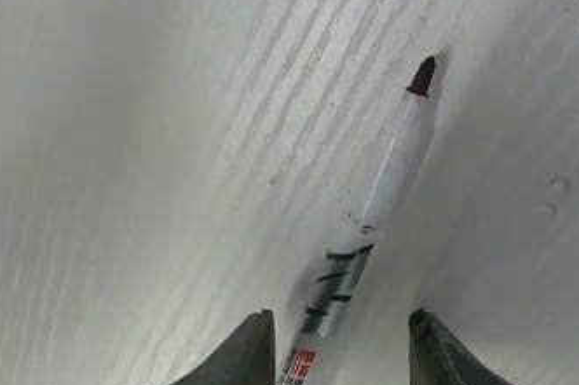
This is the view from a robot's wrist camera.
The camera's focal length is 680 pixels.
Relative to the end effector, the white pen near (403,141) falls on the right.
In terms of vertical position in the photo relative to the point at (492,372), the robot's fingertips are further up.
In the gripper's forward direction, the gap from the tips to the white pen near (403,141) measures 2 centimeters.
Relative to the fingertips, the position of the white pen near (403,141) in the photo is higher.
